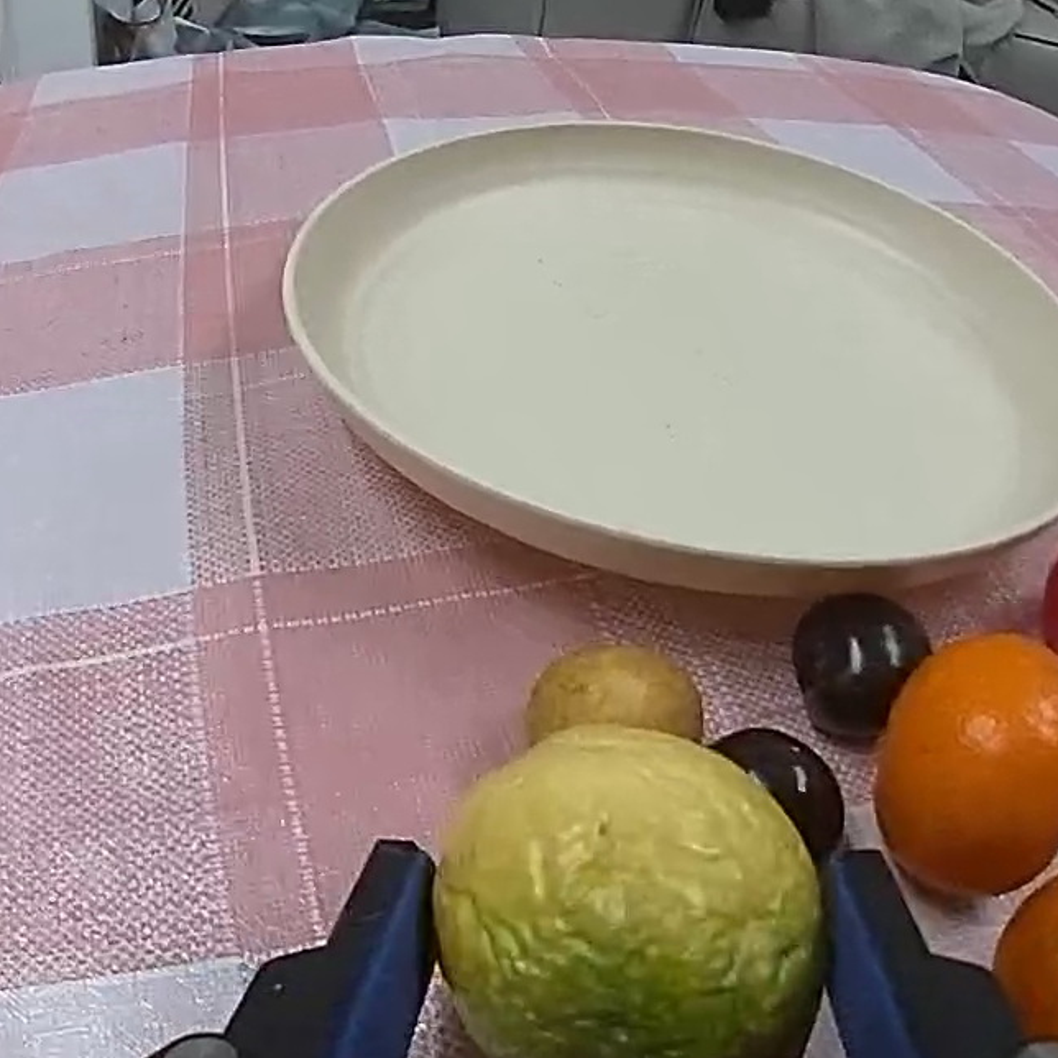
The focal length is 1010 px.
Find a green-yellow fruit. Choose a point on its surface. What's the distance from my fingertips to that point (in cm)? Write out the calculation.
Where the fingertips would meet: pixel (622, 870), depth ≈ 13.1 cm
Green-yellow fruit: pixel (621, 886), depth ≈ 10.1 cm
Ahead = object depth - fingertip depth = 10.1 - 13.1 = -3.0 cm
Right of the fingertips ≈ 0.0 cm
Down from the fingertips ≈ -0.6 cm
Distance = √(ahead² + right² + down²) = √((-3.0)² + 0.0² + (-0.6)²) = 3.1 cm
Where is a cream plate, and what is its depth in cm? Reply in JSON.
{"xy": [657, 352], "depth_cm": 24.2}
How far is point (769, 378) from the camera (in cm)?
24.2
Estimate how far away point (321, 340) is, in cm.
19.9
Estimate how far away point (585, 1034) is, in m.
0.10
